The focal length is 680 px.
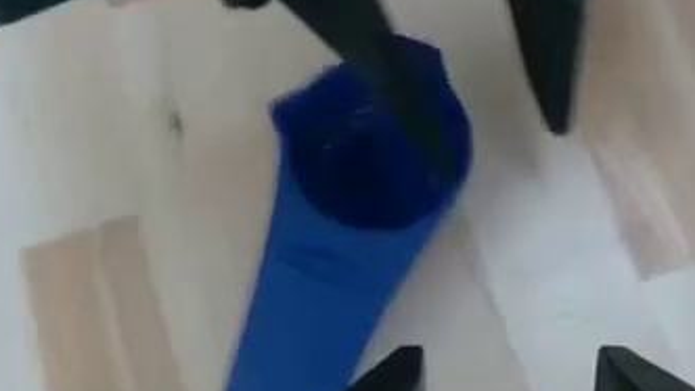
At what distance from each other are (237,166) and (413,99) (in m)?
0.077

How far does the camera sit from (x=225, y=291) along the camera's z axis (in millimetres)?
209

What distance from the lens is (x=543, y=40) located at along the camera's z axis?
0.565 ft

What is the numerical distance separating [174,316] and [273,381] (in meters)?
0.044

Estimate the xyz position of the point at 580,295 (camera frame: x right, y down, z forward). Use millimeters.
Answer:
(69, 29, 191)

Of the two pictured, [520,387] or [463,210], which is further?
[463,210]

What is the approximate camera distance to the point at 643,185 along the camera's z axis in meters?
0.199

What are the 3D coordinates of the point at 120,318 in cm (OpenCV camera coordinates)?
(-6.7, 3.7, 21.2)

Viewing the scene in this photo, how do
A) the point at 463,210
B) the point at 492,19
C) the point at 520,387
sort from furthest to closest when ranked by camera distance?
1. the point at 492,19
2. the point at 463,210
3. the point at 520,387

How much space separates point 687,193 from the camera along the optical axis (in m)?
0.196

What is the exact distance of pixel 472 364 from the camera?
7.46 inches

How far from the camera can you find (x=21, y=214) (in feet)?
0.750

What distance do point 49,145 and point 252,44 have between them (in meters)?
0.072

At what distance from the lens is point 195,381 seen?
0.201m

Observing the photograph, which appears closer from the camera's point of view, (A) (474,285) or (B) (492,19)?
(A) (474,285)

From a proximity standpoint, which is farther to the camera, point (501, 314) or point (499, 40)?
point (499, 40)

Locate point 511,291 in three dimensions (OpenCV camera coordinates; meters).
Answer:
(0.049, 0.028, 0.195)

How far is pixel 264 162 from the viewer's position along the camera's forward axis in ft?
0.728

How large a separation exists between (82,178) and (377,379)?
16.7cm

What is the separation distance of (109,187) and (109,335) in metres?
0.047

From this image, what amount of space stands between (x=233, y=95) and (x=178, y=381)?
0.092 meters

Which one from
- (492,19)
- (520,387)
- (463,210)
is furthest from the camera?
(492,19)

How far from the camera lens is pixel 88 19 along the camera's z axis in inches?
9.86
